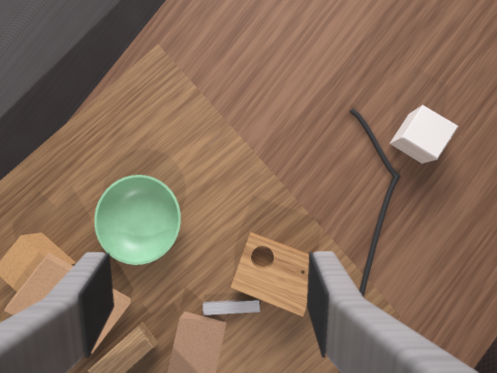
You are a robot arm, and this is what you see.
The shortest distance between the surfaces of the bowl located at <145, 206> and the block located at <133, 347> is 71 mm.
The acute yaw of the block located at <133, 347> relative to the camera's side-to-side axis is 41°.
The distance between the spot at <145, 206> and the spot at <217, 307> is 149 mm.
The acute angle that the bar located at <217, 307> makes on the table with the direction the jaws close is 4°.
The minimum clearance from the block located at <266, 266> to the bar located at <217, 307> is 8 mm.
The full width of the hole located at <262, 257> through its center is 25 mm.
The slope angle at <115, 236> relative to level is 41°.
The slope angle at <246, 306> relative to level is 0°.
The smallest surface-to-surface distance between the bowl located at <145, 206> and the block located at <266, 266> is 78 mm.
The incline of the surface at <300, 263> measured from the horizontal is 0°.
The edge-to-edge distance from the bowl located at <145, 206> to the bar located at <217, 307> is 75 mm.
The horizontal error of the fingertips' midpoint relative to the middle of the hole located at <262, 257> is 35 mm.
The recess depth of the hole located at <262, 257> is 17 mm.
